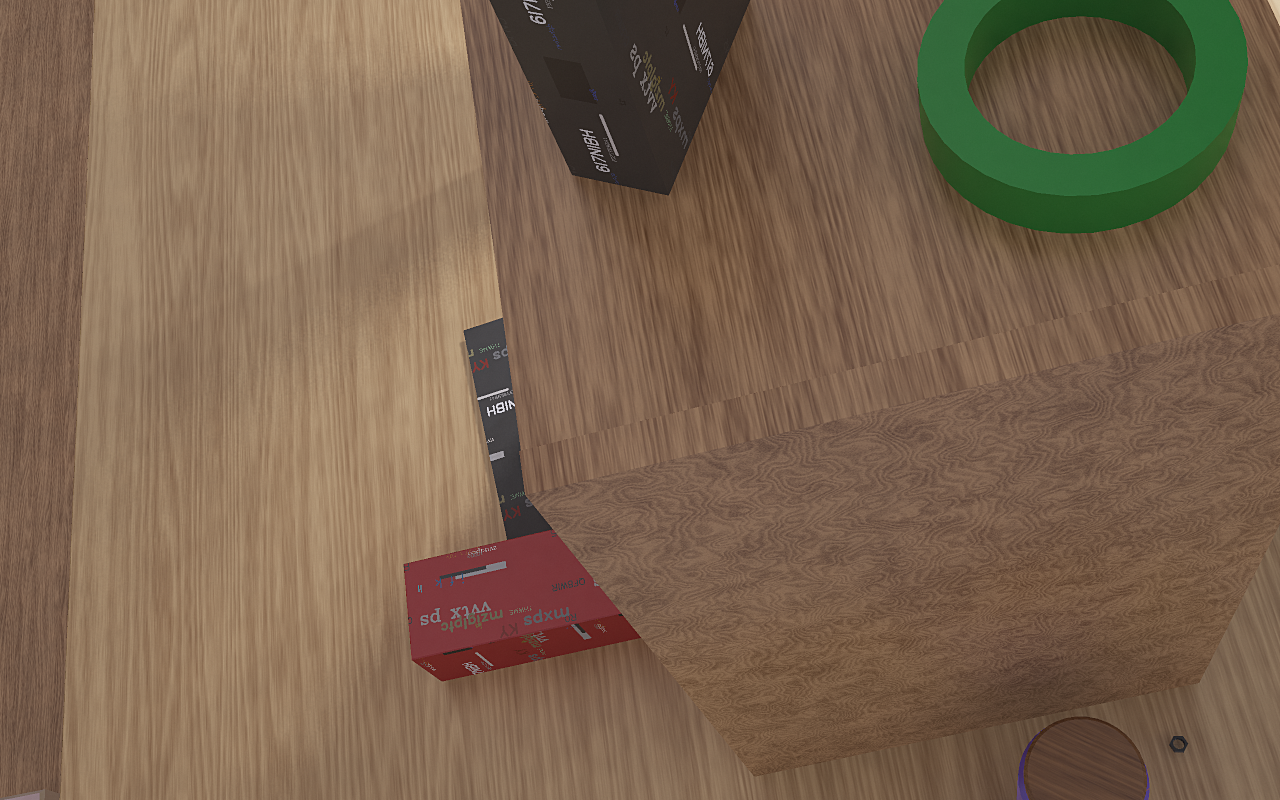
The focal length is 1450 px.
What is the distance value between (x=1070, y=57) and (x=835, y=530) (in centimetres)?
20.0

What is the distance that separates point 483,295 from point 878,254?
701 mm

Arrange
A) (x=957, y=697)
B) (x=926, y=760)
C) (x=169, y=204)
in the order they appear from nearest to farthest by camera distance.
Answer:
(x=957, y=697) → (x=926, y=760) → (x=169, y=204)

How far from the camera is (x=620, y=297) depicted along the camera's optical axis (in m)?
0.525

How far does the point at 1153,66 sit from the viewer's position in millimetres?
516

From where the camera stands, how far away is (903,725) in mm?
904

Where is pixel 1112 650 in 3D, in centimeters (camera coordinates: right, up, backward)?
(26.8, -14.2, -82.1)

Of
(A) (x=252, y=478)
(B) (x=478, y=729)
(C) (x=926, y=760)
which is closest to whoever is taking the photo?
(C) (x=926, y=760)

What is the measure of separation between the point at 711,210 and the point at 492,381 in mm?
615

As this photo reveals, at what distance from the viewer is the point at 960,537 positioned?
61.0 centimetres

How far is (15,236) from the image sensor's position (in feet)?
7.652

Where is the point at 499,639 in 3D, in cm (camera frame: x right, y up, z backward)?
(-9.5, -16.2, -98.2)

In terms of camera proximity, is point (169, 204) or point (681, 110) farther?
point (169, 204)

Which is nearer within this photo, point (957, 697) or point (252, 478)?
point (957, 697)

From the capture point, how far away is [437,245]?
1207 millimetres

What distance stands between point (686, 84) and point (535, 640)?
0.552m

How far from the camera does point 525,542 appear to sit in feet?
3.307

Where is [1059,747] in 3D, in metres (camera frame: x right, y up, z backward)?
(0.229, -0.190, -0.793)

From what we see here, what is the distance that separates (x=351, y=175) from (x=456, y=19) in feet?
0.582

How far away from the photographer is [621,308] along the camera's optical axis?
0.523 metres

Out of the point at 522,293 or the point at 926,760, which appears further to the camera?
the point at 926,760

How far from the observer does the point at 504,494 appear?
1085 mm

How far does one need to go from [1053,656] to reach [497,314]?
1.767 feet
